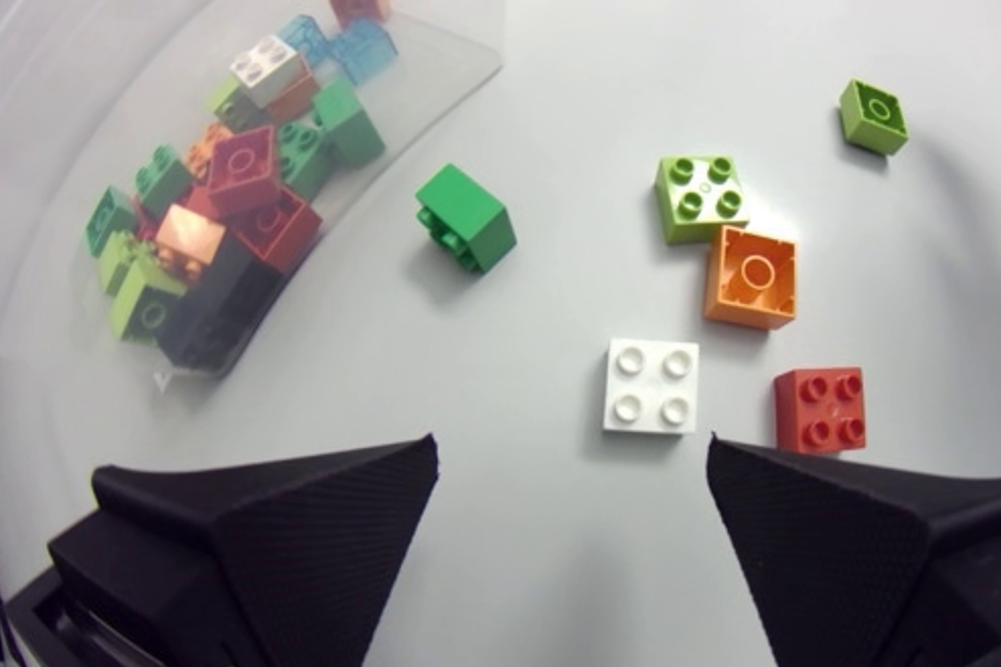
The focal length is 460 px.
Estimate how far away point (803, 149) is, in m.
0.196
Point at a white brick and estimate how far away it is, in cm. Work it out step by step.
Pixel: (653, 386)
Endpoints: (604, 384), (697, 389)
Size in pixels = √((697 - 604)² + (389 - 384)²) = 93 px
Actual size ≈ 3.2 cm
Distance = focal length × actual size / size in pixels = 460 × 3.2 / 93 = 15.8 cm
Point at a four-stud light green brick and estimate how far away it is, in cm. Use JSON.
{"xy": [702, 197], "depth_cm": 16.6}
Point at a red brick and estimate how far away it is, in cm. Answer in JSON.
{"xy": [819, 406], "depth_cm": 14.9}
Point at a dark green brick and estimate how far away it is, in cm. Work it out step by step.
Pixel: (467, 215)
Endpoints: (440, 243), (490, 193)
Size in pixels = √((490 - 440)² + (243 - 193)²) = 71 px
Actual size ≈ 2.5 cm
Distance = focal length × actual size / size in pixels = 460 × 2.5 / 71 = 16.2 cm
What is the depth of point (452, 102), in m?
0.201
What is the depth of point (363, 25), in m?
0.122
